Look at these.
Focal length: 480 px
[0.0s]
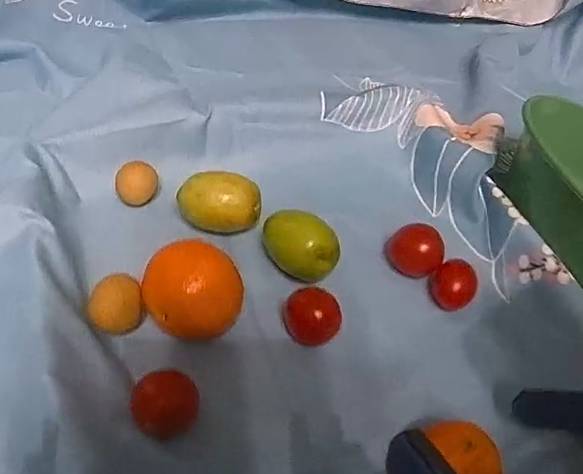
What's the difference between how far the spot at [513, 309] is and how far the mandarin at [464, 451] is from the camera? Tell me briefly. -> Around 10.2 centimeters, I think.
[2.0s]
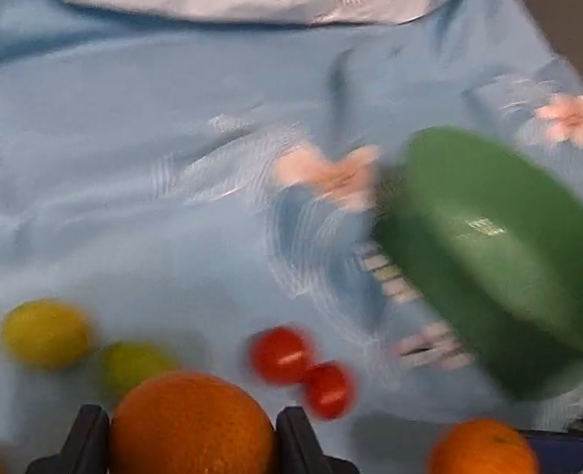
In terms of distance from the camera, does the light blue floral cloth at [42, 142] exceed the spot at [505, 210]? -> no
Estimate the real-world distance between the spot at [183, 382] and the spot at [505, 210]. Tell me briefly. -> Roughly 34.8 centimeters.
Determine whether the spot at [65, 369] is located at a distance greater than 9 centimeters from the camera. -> yes
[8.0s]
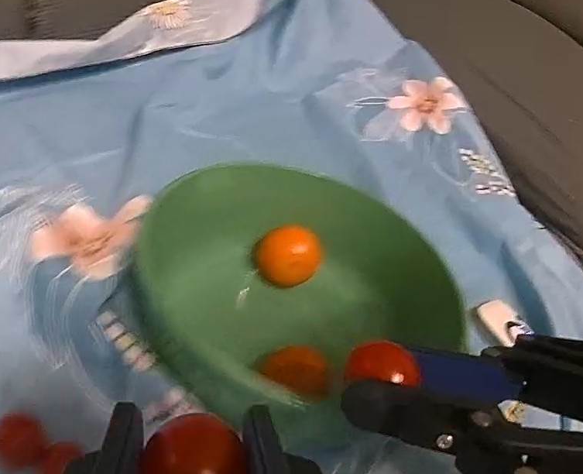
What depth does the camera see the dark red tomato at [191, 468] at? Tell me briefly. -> Close to 9.4 centimeters.
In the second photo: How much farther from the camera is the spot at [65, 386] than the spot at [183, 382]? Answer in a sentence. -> The gap is 8.6 centimeters.
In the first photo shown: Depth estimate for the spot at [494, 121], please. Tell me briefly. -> Somewhere near 37.6 centimeters.
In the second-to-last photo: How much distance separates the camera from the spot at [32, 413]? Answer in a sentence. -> The camera is 17.8 centimeters from the spot at [32, 413].
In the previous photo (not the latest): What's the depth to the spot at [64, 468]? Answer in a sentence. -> I'd estimate 7.6 centimeters.
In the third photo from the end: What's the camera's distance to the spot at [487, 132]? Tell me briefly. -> About 35.5 centimeters from the camera.
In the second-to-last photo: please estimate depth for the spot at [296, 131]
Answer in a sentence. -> It's 39.4 centimeters away.
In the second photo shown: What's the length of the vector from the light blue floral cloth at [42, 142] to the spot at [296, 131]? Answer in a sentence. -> It's about 20.2 centimeters.
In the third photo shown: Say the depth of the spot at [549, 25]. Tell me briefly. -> Roughly 74.5 centimeters.
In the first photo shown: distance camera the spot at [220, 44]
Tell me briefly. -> Somewhere near 44.8 centimeters.
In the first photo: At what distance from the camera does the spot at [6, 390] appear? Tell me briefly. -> Close to 16.1 centimeters.
